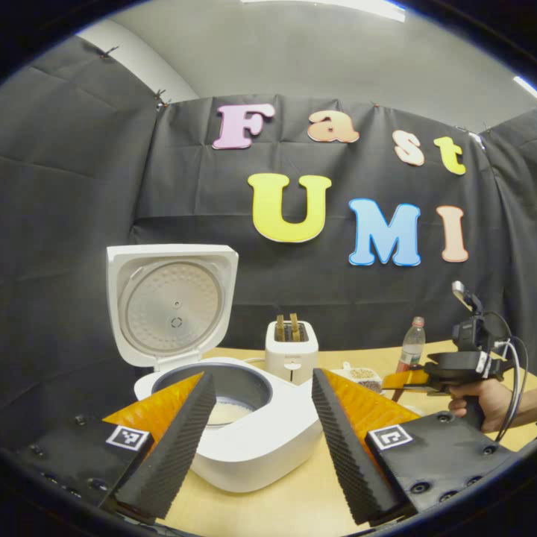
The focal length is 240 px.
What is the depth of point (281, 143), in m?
0.854
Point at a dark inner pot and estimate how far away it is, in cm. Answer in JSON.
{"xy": [230, 406], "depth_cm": 46.0}
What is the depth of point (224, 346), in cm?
98.0
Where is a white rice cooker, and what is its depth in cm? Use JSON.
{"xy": [260, 447], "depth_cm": 19.1}
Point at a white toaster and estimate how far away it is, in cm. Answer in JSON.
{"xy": [291, 350], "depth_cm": 52.3}
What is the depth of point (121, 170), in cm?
78.6
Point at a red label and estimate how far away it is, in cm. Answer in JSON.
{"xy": [409, 359], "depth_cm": 50.9}
